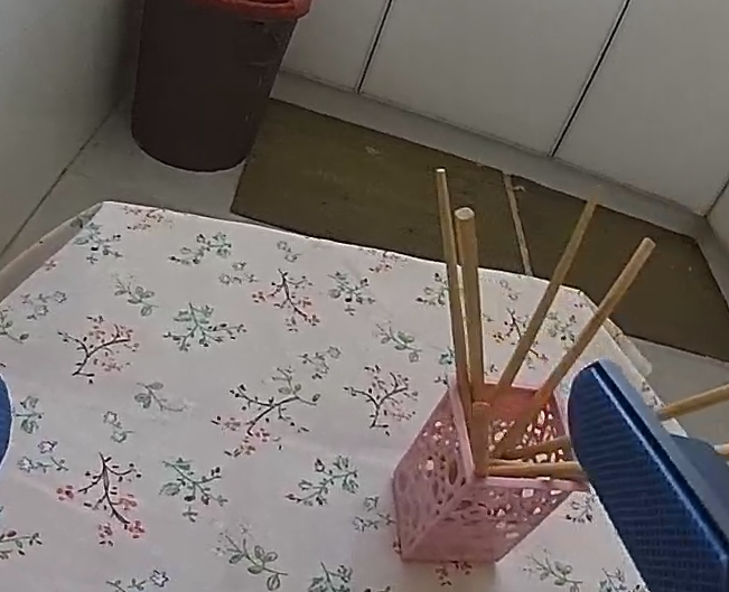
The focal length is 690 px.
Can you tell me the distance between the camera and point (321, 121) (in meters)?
1.30

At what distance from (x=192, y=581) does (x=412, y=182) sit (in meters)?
0.98

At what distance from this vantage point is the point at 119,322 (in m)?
0.47

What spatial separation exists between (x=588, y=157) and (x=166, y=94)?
2.736ft

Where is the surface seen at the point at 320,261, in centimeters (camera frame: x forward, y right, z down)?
(57.8, -3.6, -2.9)

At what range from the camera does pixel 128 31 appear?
1.01 meters

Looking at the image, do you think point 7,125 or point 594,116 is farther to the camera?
point 594,116

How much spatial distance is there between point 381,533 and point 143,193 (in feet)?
2.38

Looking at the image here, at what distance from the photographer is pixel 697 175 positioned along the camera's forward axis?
1336 mm

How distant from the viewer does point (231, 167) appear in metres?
1.10

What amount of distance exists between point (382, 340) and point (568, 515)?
0.20 meters

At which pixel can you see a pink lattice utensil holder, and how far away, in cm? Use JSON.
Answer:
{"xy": [459, 486], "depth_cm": 36.3}

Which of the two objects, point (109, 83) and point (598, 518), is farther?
point (109, 83)

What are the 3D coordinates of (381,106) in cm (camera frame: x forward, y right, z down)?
(128.5, 3.5, -35.9)

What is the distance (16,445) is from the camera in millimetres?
371

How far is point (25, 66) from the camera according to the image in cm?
66.8

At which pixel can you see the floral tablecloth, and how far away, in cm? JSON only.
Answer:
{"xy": [183, 458], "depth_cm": 41.3}

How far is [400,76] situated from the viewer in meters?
1.24
